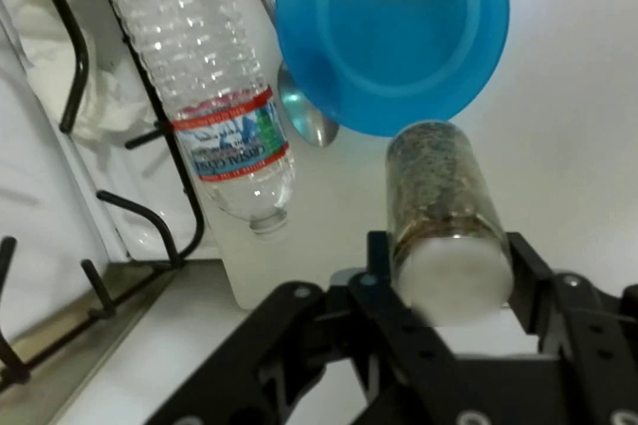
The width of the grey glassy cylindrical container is 1.5 in.
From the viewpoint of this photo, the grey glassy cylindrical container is 5.2 in away.
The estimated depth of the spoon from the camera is 10.9 in.
